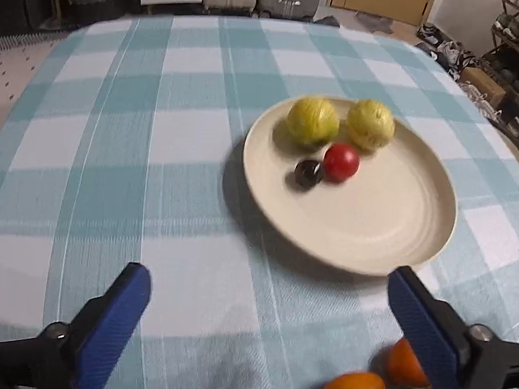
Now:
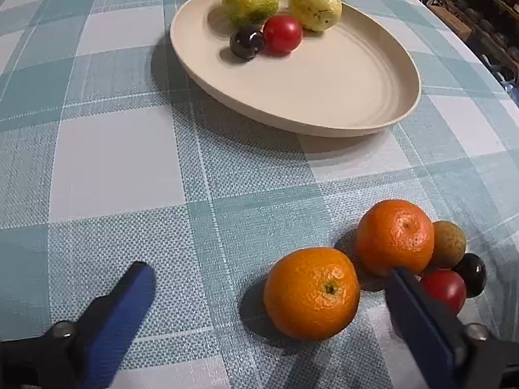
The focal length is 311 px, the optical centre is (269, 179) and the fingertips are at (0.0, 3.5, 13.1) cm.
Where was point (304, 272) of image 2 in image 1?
out of view
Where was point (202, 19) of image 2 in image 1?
[268, 137]
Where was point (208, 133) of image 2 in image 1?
[277, 265]
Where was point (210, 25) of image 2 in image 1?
[275, 144]
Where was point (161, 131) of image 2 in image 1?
[236, 260]
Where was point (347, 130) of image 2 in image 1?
[391, 268]
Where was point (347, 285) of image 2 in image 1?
out of view
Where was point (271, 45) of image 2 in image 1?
[331, 175]
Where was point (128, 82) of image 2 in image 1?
[203, 204]
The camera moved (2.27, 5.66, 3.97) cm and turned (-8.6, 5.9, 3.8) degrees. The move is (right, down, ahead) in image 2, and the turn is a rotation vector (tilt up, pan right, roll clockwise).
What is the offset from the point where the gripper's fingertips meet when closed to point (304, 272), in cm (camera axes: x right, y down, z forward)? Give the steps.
In image 1: out of view, so can't triangulate
Depth by eye ≈ 11.5 cm
Right of the camera ≈ 1.4 cm
Down from the camera ≈ 3.6 cm
Offset = (right, down, depth) − fingertips = (1.4, 3.6, 11.5) − (0.0, 3.5, 13.1) = (1.4, 0.1, -1.6) cm
Between the fingers? yes
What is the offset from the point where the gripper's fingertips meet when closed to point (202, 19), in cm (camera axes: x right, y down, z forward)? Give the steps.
In image 1: (268, 137)
Lens distortion: too large to triangulate
Depth by eye ≈ 23.2 cm
Right of the camera ≈ -5.6 cm
Down from the camera ≈ -13.4 cm
Offset = (right, down, depth) − fingertips = (-5.6, -13.4, 23.2) − (0.0, 3.5, 13.1) = (-5.6, -16.9, 10.1) cm
Between the fingers? no
